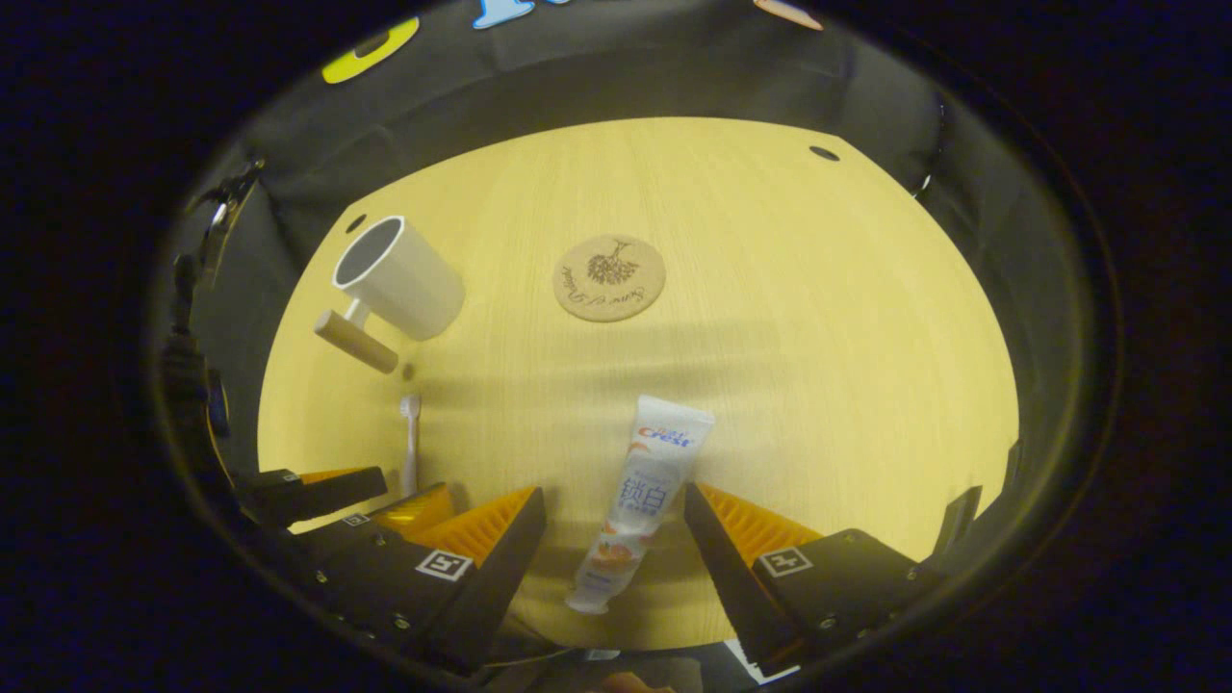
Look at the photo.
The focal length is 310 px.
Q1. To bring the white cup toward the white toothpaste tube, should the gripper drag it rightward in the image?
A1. yes

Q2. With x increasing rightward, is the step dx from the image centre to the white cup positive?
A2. no

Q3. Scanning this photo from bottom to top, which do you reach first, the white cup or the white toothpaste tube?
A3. the white toothpaste tube

